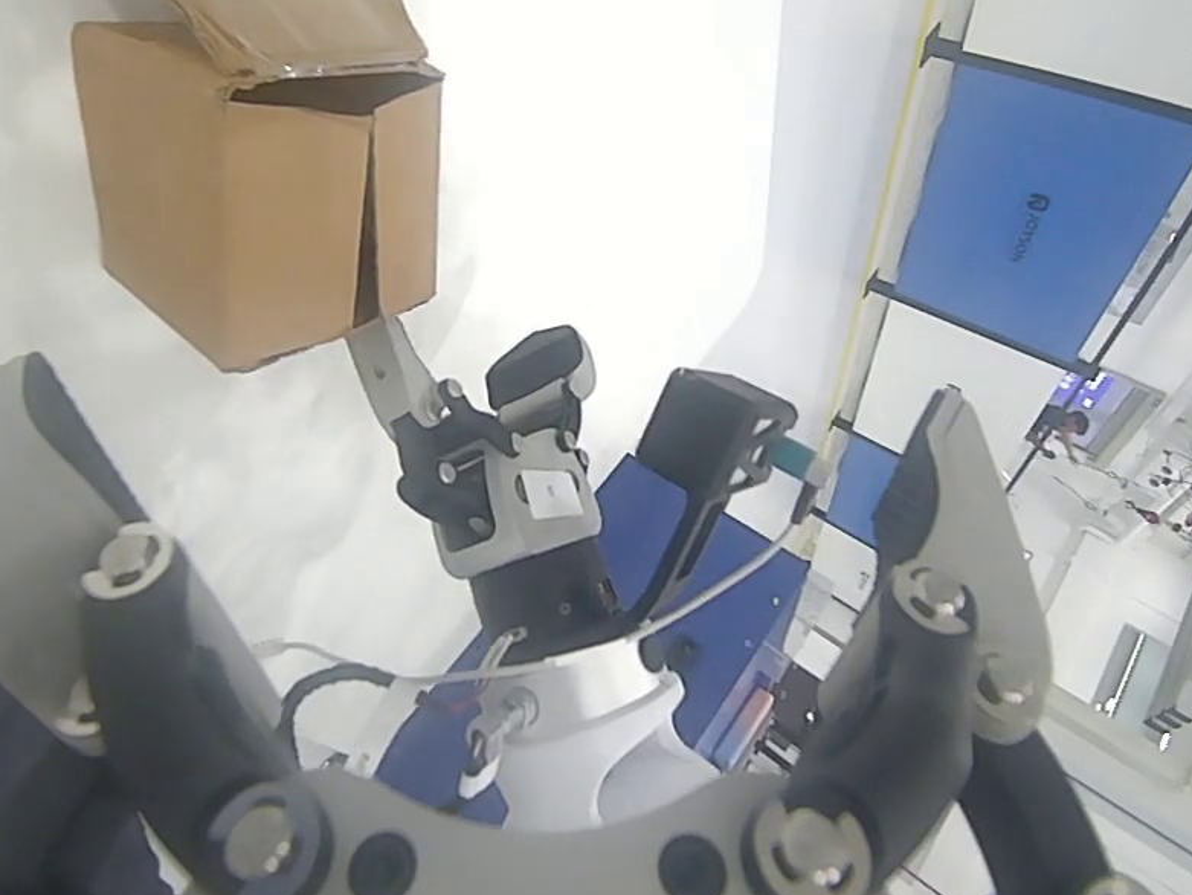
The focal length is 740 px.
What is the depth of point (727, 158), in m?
0.588
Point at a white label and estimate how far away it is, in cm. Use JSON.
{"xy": [550, 497], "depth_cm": 29.8}
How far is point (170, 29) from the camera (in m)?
0.211
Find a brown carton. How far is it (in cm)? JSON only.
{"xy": [264, 138], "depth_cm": 18.5}
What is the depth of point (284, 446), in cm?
35.4
